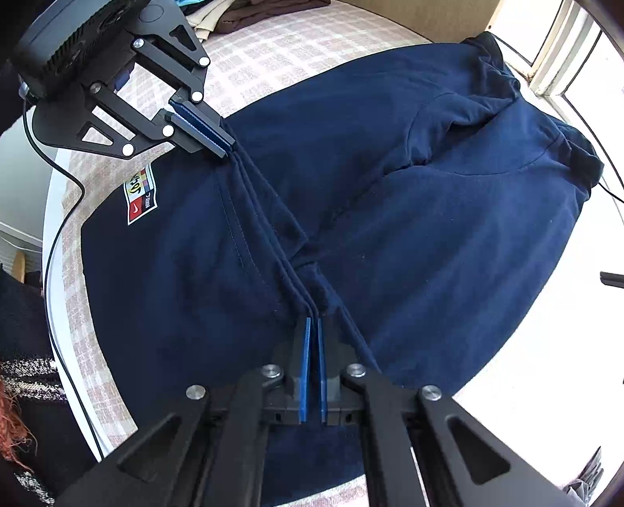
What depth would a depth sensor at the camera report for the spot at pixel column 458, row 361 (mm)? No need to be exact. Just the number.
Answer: 134
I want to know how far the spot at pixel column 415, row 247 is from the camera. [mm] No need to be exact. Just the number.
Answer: 153
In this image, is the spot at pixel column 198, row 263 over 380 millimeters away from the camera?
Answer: no
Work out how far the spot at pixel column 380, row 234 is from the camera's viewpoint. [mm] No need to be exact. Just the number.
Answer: 156
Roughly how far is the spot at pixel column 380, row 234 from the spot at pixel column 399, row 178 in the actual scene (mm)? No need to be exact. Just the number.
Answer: 46
